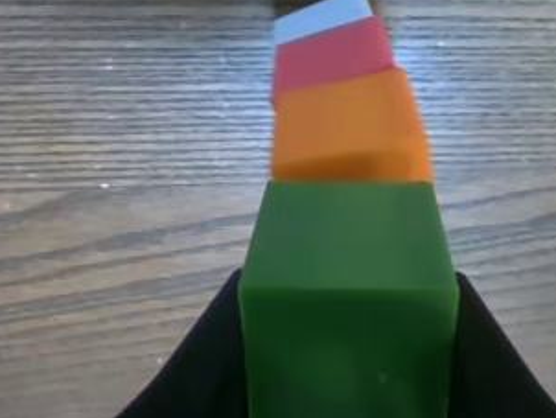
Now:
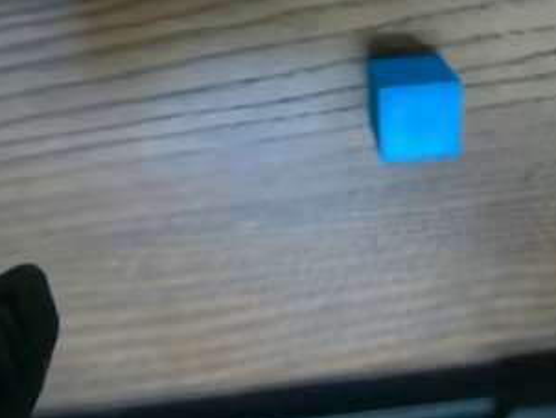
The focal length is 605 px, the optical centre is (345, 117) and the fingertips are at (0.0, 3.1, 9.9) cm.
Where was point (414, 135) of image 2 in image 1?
out of view
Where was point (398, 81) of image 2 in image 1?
out of view
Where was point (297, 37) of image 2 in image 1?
out of view
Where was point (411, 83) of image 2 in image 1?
out of view
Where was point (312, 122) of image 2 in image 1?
[555, 337]
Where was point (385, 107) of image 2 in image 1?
out of view
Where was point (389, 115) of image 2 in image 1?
out of view
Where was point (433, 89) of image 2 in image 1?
out of view
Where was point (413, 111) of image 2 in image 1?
out of view
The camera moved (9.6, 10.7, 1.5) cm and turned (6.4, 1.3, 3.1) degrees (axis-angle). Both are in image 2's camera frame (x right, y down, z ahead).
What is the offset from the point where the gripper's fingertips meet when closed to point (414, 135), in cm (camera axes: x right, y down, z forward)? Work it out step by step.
Same point in image 1: out of view, so can't triangulate
Depth ≈ 19.1 cm
Right of the camera = (x - centre x) * depth / focal length = (414 - 345) * 19.1 / 605 = 2.2 cm
Down from the camera = (y - centre y) * depth / focal length = (135 - 117) * 19.1 / 605 = 0.6 cm
Offset = (right, down, depth) - fingertips = (2.2, 0.6, 19.1) - (0.0, 3.1, 9.9) = (2.2, -2.5, 9.2) cm
Between the fingers? no
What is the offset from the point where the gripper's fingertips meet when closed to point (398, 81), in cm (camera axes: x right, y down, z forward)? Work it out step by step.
Same point in image 1: out of view, so can't triangulate
Depth ≈ 18.9 cm
Right of the camera = (x - centre x) * depth / focal length = (398 - 345) * 18.9 / 605 = 1.7 cm
Down from the camera = (y - centre y) * depth / focal length = (81 - 117) * 18.9 / 605 = -1.1 cm
Offset = (right, down, depth) - fingertips = (1.7, -1.1, 18.9) - (0.0, 3.1, 9.9) = (1.7, -4.2, 9.0) cm
Between the fingers? no
